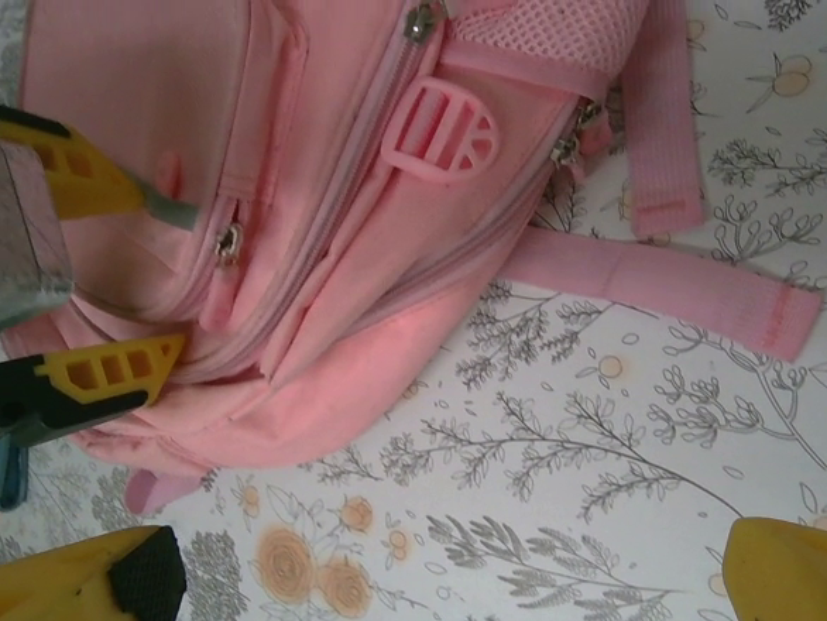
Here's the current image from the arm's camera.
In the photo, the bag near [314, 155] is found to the left of the gripper.
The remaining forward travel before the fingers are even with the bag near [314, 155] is 5.4in.
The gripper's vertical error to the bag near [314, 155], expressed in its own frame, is 1.9in up.
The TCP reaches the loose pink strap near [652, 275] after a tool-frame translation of 3.2in to the right, 0.1in up and 5.4in forward.
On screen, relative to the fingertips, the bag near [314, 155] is higher.
